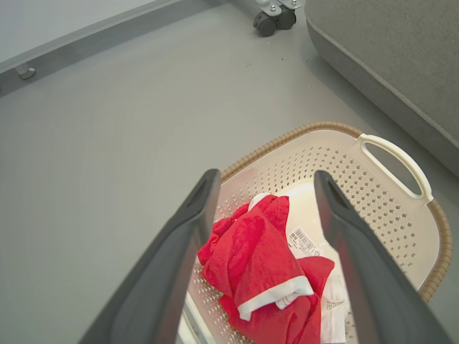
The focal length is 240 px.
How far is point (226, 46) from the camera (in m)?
0.610
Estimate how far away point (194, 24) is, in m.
0.646
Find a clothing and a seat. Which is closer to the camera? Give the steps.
Clothing: at (255, 258), depth ~ 27.8 cm
Seat: at (432, 61), depth ~ 33.0 cm
Compare the depths: 27.8 < 33.0
Answer: clothing
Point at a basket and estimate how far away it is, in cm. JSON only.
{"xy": [441, 239], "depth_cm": 25.9}
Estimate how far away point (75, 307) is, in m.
0.345
